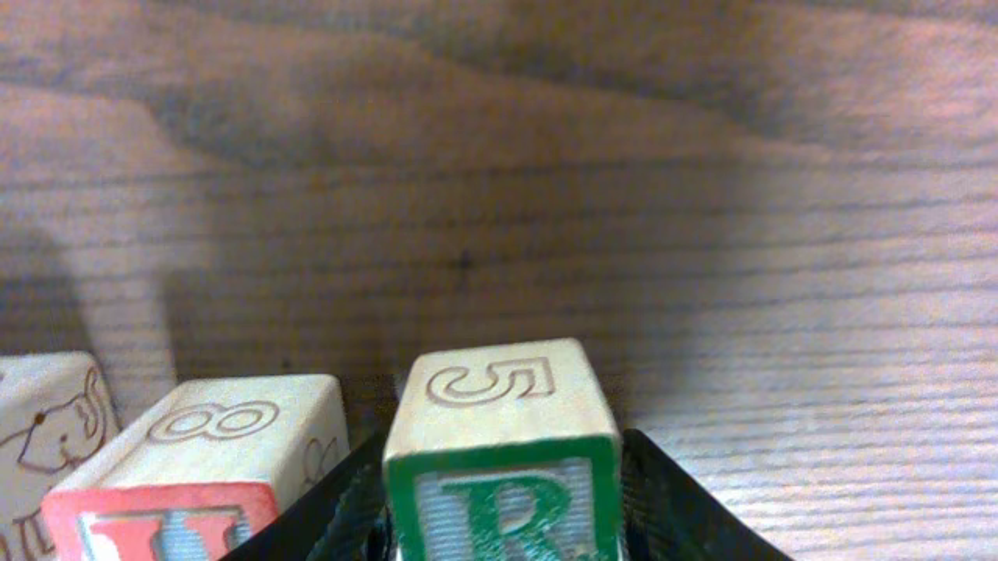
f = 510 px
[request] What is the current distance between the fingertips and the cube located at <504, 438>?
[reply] About 3.0 cm
